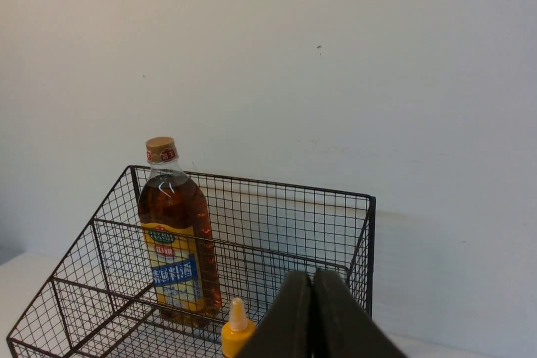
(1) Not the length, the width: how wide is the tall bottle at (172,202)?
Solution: 8.2 cm
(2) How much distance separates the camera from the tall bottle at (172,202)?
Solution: 54.2 cm
